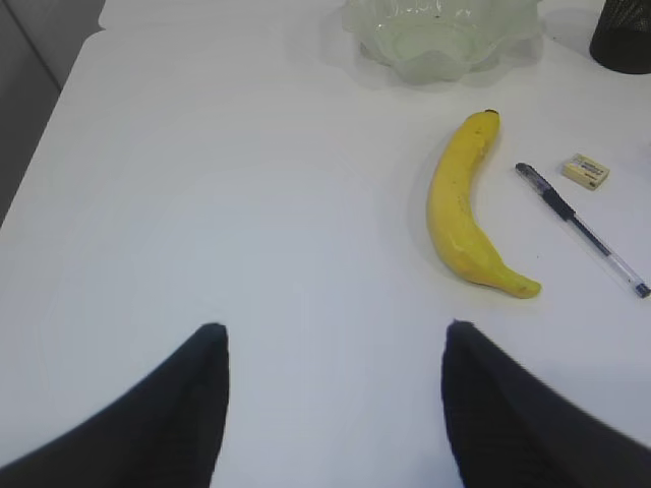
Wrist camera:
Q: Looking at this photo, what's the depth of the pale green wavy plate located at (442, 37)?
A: Its depth is about 0.596 metres.
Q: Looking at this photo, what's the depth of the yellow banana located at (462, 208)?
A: Its depth is about 0.390 metres.
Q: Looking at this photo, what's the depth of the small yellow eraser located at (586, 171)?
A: Its depth is about 0.437 metres.
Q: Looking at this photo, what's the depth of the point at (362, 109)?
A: Its depth is about 0.527 metres.
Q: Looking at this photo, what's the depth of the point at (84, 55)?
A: Its depth is about 0.627 metres.
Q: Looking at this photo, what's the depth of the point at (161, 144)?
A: Its depth is about 0.515 metres.
